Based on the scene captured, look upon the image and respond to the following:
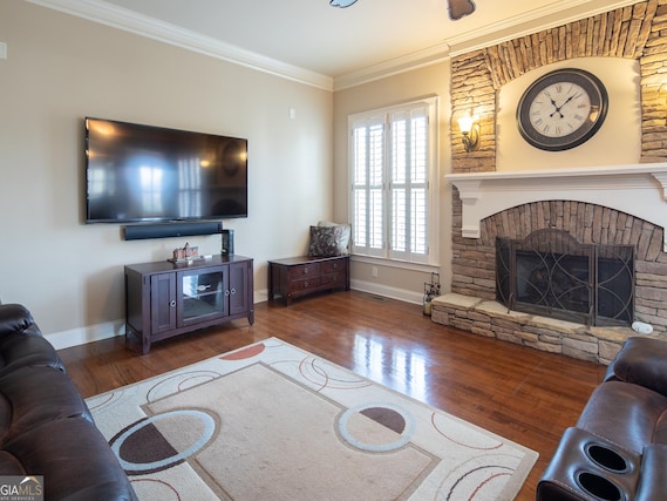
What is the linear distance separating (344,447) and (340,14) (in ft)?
11.9

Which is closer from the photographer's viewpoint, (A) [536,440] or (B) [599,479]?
(B) [599,479]

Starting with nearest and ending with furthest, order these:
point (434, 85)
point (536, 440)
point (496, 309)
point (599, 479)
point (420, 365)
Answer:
point (599, 479), point (536, 440), point (420, 365), point (496, 309), point (434, 85)

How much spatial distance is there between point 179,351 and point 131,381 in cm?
59

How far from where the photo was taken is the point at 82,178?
343cm

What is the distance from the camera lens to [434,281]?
4.59 metres

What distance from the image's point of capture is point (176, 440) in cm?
209

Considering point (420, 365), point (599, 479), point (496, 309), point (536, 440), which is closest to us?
point (599, 479)

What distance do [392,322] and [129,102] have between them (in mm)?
3415

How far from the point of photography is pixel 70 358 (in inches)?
127

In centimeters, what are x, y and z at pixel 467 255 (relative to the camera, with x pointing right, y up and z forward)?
(150, -5, 421)

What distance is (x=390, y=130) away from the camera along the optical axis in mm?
4903

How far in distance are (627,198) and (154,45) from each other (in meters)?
4.56

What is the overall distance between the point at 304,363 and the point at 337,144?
11.7 feet

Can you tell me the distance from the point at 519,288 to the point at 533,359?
86 cm

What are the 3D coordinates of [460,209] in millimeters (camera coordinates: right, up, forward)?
(1431, 462, 4251)

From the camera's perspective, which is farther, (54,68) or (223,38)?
(223,38)

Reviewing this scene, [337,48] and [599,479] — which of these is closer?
[599,479]

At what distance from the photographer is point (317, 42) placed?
13.9ft

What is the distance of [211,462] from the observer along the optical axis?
6.27 feet

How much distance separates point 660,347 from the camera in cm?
166

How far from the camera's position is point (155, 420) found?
2.28 meters

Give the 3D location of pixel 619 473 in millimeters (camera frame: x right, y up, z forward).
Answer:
(795, -618, 1035)
